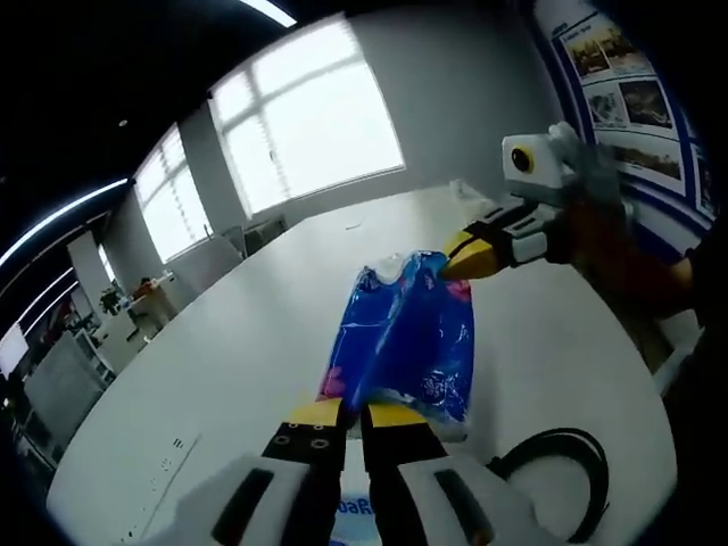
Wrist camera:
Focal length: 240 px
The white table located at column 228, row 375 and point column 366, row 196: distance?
~1.95 meters
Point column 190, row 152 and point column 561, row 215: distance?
~3.43 meters
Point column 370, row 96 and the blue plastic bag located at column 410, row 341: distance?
~2.21 meters
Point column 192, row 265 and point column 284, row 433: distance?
~1.37 meters
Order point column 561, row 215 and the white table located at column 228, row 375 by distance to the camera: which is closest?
Point column 561, row 215
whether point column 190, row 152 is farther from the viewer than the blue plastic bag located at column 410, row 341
Yes
